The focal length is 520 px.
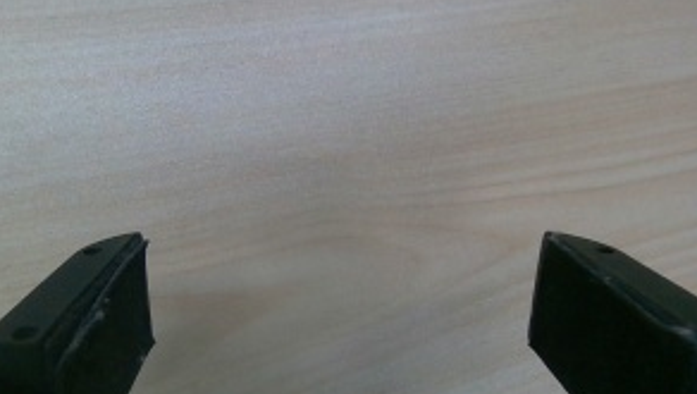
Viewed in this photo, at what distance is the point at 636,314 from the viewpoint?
75mm

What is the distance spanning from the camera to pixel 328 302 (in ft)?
0.441

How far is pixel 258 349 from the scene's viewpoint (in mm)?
128

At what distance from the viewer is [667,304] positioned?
7.4 centimetres

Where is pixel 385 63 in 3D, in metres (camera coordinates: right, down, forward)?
(0.009, -0.036, 0.144)

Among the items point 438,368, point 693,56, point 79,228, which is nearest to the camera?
point 79,228

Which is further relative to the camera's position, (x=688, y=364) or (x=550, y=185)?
(x=550, y=185)

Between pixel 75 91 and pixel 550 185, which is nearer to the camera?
pixel 75 91

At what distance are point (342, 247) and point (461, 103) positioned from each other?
5.2 cm

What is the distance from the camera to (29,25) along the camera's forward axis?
0.386ft

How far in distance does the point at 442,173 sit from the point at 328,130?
3.4 cm

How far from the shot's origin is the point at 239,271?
0.128 meters

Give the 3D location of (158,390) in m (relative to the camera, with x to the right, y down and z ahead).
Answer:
(-0.047, 0.048, 0.121)

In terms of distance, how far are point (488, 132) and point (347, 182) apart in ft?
0.143

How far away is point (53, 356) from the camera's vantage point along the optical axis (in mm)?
58

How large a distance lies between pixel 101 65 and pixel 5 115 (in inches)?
1.00

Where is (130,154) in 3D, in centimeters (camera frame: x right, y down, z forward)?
(-5.4, -1.1, 12.3)

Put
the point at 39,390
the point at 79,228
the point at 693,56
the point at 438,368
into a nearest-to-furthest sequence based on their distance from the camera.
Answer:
the point at 39,390
the point at 79,228
the point at 438,368
the point at 693,56

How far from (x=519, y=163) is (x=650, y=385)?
89 millimetres

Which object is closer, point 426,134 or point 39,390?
point 39,390

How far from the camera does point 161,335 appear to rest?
12.2 centimetres

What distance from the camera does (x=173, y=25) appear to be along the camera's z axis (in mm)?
128

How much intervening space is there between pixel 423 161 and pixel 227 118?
0.177 ft
